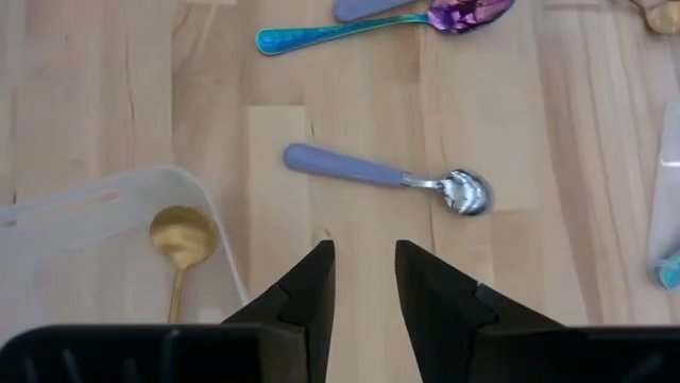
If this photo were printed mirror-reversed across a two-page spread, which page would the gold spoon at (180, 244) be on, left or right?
Right
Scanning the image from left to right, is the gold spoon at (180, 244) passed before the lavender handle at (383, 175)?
Yes
